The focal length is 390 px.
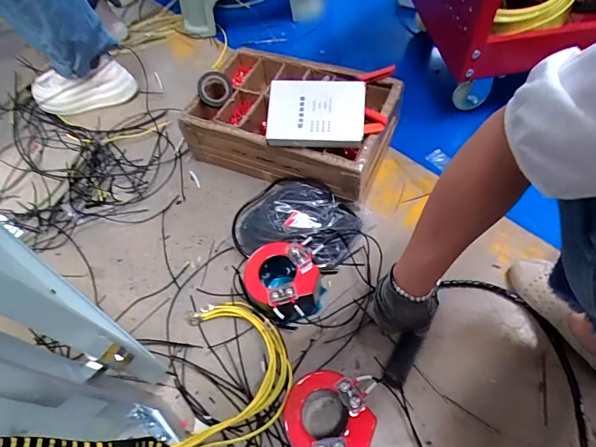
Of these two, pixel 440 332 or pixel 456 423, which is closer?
pixel 456 423

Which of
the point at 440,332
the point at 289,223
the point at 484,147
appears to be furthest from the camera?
the point at 289,223

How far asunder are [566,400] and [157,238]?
0.726 meters

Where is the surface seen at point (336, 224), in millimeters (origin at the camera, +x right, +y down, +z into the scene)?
(69, 2, 698)

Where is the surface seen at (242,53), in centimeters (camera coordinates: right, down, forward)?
(-12.3, -37.6, 85.5)

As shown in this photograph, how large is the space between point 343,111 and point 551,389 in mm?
539

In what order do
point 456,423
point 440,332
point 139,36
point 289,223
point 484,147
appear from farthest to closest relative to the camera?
point 139,36, point 289,223, point 440,332, point 456,423, point 484,147

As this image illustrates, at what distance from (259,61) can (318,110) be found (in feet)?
0.788

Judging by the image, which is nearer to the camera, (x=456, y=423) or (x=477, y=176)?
(x=477, y=176)

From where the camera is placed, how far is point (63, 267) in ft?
2.424

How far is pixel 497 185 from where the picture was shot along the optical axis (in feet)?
1.255

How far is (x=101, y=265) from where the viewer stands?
737mm

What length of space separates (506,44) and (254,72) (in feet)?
1.659

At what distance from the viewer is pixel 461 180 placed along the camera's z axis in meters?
0.393

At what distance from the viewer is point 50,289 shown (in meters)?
0.634

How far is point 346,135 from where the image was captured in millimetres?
661

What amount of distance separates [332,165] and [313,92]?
5.23 inches

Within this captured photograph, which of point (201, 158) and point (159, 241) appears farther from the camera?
point (201, 158)

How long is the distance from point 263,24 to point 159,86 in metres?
0.317

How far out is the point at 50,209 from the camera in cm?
79.9

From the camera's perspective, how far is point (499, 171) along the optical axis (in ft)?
1.237

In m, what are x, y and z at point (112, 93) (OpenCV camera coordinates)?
(-0.443, -0.310, 0.923)

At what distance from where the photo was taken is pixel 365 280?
2.236 ft
